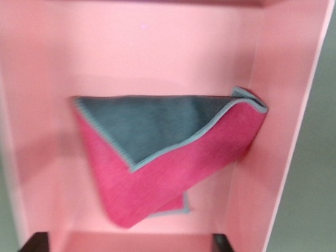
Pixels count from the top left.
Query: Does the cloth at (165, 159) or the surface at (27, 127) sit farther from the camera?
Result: I'd go with the cloth at (165, 159).
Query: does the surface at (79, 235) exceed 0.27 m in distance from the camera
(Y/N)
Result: Y
